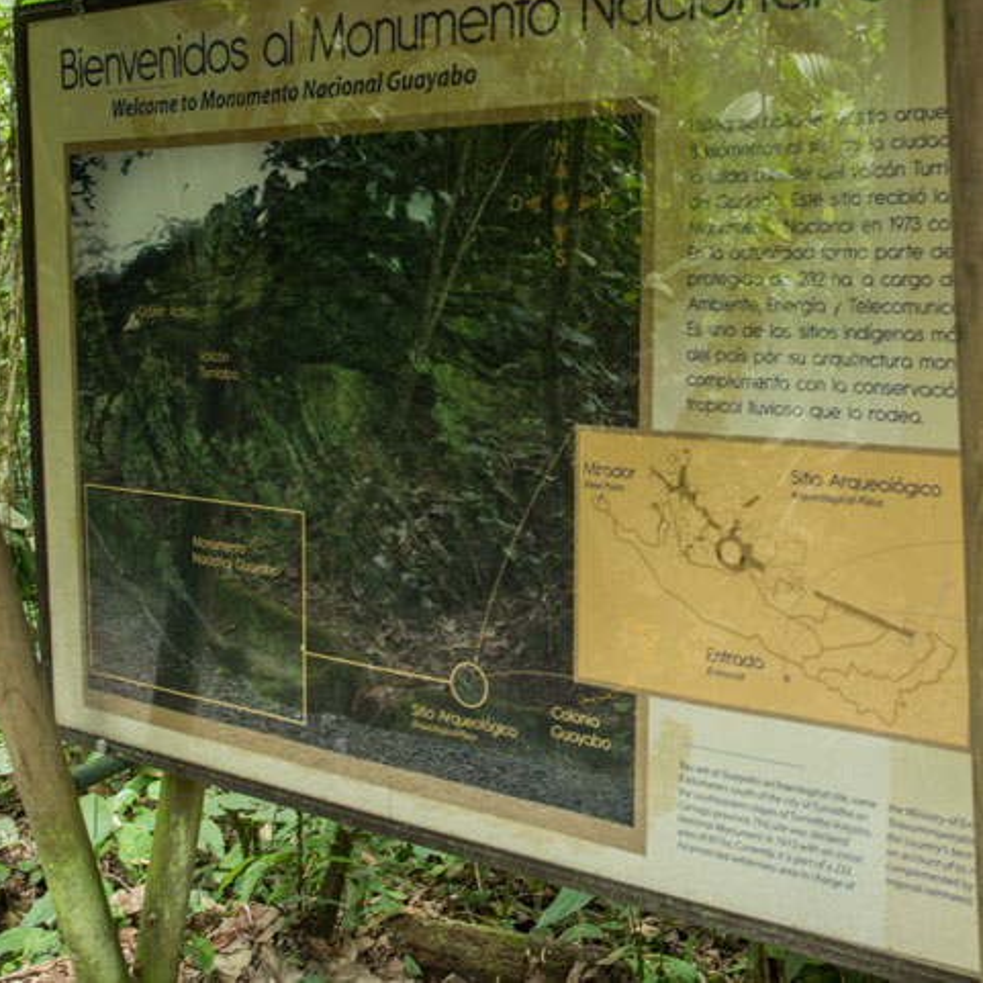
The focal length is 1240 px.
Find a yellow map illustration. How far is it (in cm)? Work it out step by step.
Pixel: (775, 577)
Opposite edges: (575, 528), (963, 626)
Size in the image = √((963 − 575)² + (626 − 528)²) = 400 px
Real size ≈ 50.7 cm
Depth = focal length × real size ÷ size in the image = 1240 × 50.7 ÷ 400 = 157.2 cm
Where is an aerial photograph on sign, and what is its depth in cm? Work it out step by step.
Pixel: (358, 440)
Opposite edges: (321, 139), (407, 771)
Size in the image = √((407 − 321)² + (771 − 139)²) = 638 px
Real size ≈ 96.2 cm
Depth = focal length × real size ÷ size in the image = 1240 × 96.2 ÷ 638 = 187.0 cm
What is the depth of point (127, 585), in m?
2.118
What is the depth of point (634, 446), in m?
1.650
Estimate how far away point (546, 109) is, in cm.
168.3
